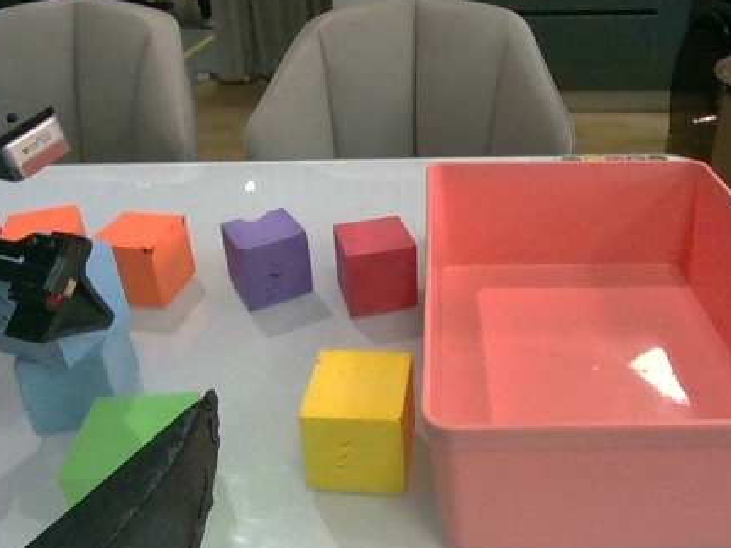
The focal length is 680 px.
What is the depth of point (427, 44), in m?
1.086
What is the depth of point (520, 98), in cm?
103.2
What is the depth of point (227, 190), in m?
0.815
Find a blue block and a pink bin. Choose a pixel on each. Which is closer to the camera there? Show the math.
Blue block: pixel (60, 396), depth ≈ 44.3 cm
Pink bin: pixel (623, 325), depth ≈ 55.7 cm
Compare the depths: 44.3 < 55.7
Closer: blue block
